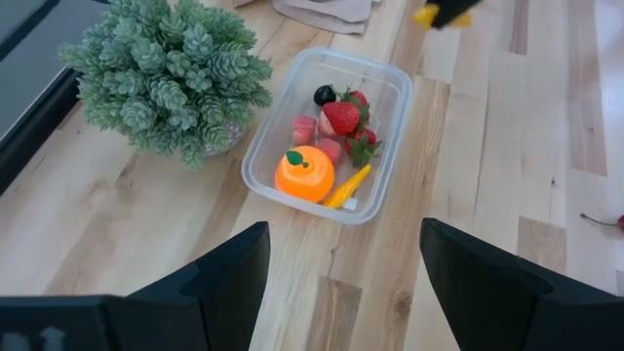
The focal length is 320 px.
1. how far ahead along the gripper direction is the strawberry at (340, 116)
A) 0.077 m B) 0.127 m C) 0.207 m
C) 0.207 m
